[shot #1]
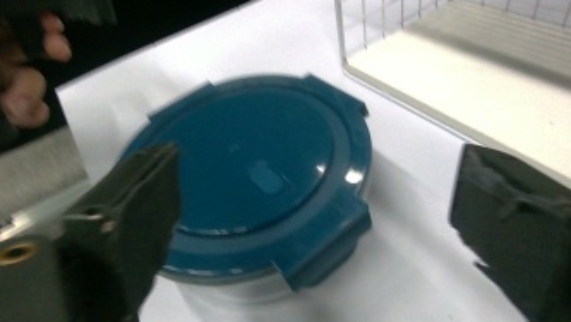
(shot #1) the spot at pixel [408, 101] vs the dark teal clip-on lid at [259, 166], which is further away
It's the spot at pixel [408, 101].
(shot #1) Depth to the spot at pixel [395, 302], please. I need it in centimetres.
Somewhere near 20.3 cm.
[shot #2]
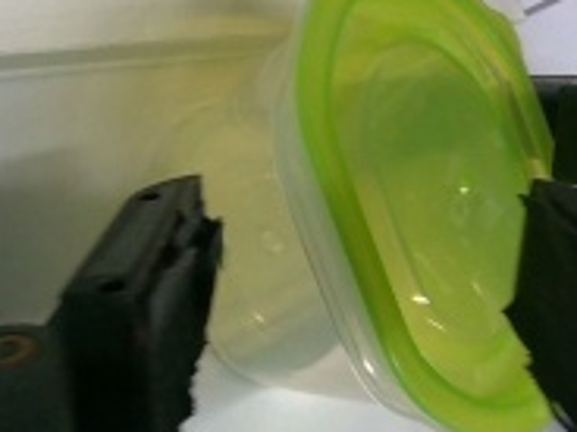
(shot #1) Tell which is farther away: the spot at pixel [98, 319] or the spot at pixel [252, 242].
The spot at pixel [252, 242] sits farther back.
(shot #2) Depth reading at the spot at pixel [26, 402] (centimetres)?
That's 6.1 cm.
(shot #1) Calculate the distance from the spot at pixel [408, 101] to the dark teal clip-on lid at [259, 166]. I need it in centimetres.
~16.6 cm
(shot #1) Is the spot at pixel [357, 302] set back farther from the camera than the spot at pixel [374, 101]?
no
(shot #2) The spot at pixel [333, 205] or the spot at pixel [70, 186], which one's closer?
Pretty sure it's the spot at pixel [333, 205].
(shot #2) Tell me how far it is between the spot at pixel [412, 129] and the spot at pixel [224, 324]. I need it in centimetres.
Best guess: 6.2 cm.
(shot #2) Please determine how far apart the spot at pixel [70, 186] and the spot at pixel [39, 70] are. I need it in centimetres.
I'd say 2.5 cm.
